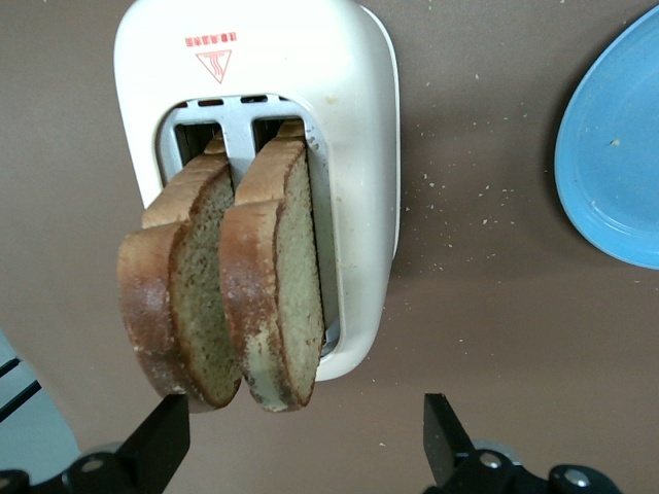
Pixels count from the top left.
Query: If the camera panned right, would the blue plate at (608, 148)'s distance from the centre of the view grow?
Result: No
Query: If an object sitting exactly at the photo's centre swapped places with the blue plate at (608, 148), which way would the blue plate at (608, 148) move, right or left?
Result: Left
